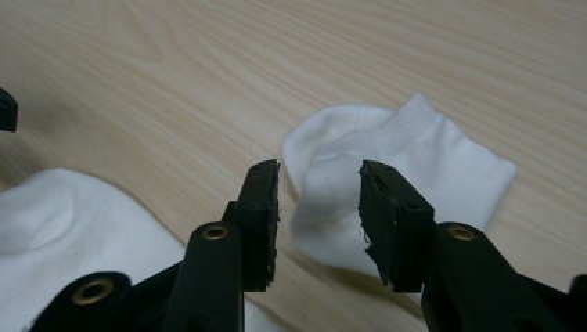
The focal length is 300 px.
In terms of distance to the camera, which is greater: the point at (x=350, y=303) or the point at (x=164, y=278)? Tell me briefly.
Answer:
Probably the point at (x=350, y=303).
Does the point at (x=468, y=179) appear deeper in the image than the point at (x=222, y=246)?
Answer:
yes
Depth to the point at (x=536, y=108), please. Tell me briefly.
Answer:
Depth: 0.168 m.
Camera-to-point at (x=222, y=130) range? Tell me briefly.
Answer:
About 0.168 m from the camera.
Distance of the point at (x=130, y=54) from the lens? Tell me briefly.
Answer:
Roughly 0.196 m from the viewpoint.
